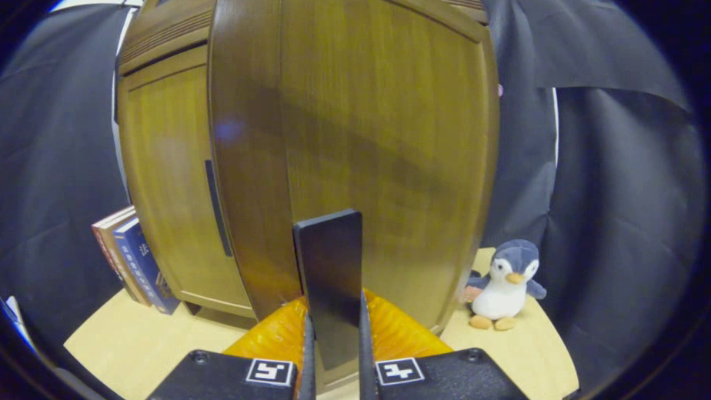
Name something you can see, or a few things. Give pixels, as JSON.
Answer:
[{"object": "cabinet door", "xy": [373, 139]}]

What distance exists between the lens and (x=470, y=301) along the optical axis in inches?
18.74

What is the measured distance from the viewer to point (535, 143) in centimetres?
72.8

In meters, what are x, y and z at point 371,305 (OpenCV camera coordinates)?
(0.010, 0.066, 0.124)

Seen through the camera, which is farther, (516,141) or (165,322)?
(516,141)

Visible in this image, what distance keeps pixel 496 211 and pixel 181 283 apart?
1.007 meters

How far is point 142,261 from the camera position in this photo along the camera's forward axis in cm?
37.2

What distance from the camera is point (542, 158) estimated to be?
73.9cm

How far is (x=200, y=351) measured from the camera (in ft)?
0.191

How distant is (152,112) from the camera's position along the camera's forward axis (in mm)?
245

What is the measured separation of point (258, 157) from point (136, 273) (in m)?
0.551

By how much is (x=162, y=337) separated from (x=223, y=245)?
0.388 meters

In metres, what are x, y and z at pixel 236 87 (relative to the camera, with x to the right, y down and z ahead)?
(-0.056, -0.062, 0.097)

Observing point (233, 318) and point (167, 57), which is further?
point (233, 318)

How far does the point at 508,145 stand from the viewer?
0.744 metres

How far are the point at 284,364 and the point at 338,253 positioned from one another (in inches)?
2.46

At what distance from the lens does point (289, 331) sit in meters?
0.094
